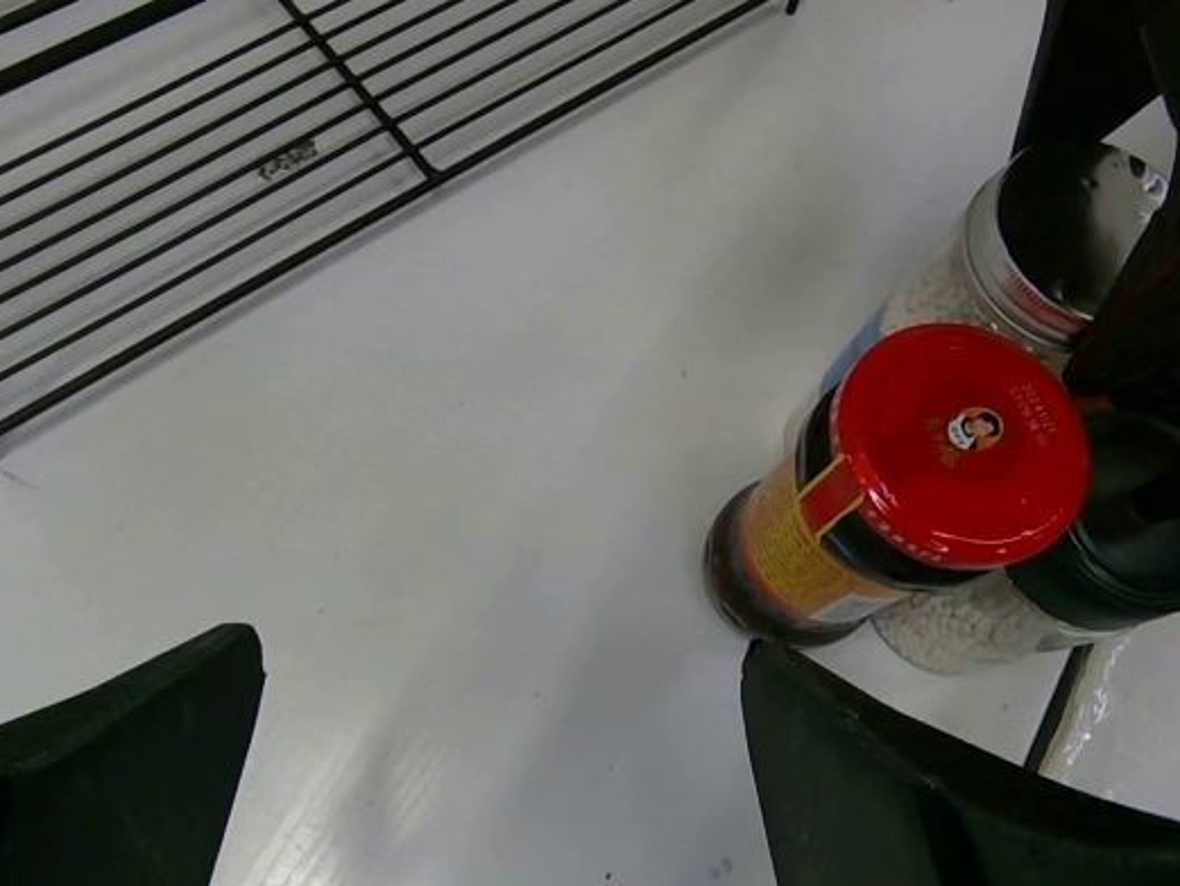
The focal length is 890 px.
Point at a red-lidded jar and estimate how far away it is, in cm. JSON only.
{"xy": [936, 470], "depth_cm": 21.8}
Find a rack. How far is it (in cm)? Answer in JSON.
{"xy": [50, 182], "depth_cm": 36.6}
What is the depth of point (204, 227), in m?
0.367
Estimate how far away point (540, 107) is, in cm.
40.0
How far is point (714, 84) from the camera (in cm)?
41.4
